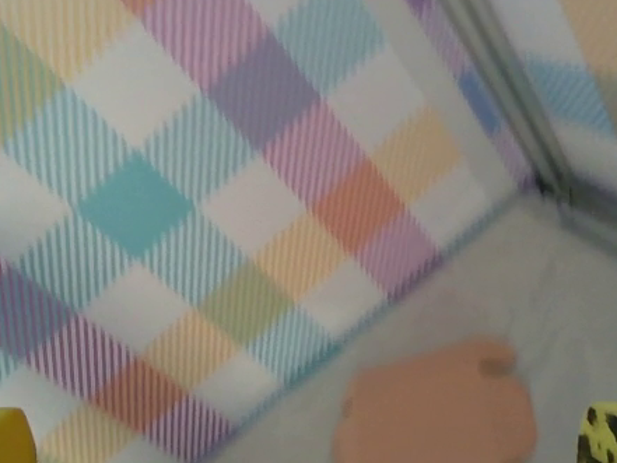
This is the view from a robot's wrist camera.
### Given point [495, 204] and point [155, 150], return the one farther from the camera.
Point [495, 204].

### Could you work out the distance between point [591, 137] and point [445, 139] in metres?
0.150 m.

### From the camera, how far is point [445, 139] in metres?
0.638 m.

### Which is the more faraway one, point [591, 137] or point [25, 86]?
Point [591, 137].

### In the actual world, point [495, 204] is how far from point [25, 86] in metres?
0.542 m.

